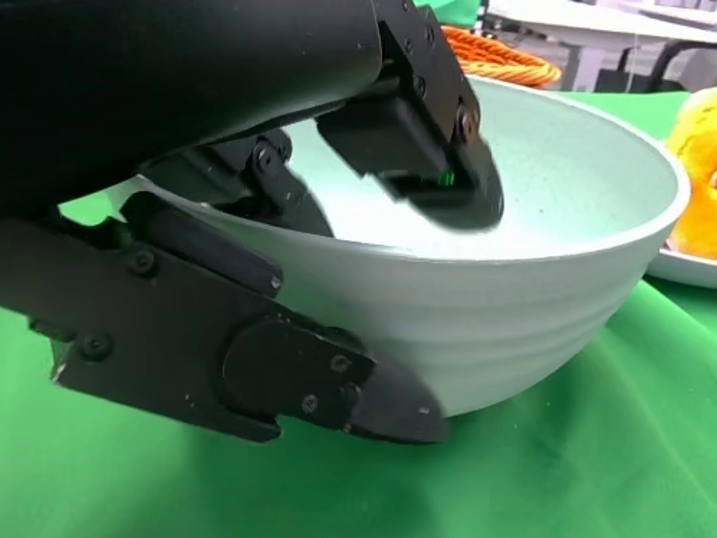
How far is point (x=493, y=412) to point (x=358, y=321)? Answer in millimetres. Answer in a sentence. As the crow flies, point (x=493, y=412) to point (x=358, y=321) is 93 millimetres.
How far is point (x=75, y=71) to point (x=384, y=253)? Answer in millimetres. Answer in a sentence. As the crow flies, point (x=75, y=71) to point (x=384, y=253) is 76 millimetres.
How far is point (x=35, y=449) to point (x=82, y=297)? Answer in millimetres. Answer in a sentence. As the crow flies, point (x=35, y=449) to point (x=82, y=297) is 128 millimetres.
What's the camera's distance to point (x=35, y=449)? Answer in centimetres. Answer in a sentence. The z-distance from the camera to point (x=35, y=449) is 18.8 centimetres.
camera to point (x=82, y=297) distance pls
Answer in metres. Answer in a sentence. Relative to the camera, point (x=82, y=297) sits at a depth of 0.089 metres.
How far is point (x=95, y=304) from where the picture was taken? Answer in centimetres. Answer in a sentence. The z-distance from the camera to point (x=95, y=304) is 9.0 centimetres.
